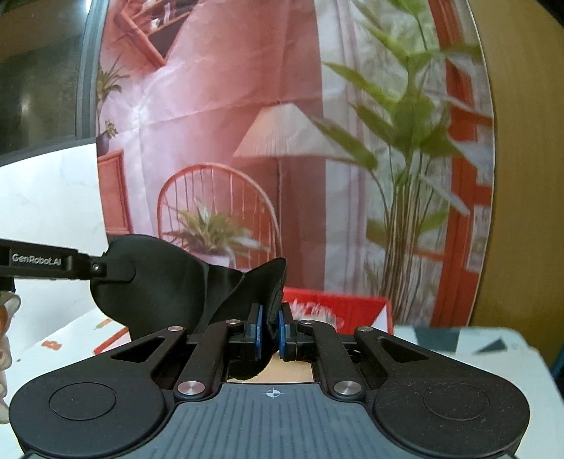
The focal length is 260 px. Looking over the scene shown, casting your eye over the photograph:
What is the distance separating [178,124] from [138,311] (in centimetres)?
65.2

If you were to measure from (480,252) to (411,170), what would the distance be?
249mm

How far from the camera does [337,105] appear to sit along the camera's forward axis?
1.727ft

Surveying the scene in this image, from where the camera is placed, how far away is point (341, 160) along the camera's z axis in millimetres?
558

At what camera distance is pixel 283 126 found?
57.8 cm

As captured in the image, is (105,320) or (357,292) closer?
(105,320)

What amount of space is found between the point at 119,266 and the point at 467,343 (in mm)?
552

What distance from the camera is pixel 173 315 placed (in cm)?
16.4

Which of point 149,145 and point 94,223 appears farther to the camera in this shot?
point 94,223

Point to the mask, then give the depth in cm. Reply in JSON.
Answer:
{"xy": [158, 280], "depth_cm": 17.1}

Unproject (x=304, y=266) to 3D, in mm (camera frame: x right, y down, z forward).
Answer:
(56, 91, 659)

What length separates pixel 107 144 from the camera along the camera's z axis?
0.796 m

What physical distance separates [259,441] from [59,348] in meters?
0.593

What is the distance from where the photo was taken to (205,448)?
0.035 m

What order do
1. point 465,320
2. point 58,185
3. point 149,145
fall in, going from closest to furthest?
point 465,320, point 149,145, point 58,185

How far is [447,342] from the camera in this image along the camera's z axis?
0.402m

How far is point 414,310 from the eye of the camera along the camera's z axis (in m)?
0.568

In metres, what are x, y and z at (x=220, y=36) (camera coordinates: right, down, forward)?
(-0.156, -0.516, 0.562)
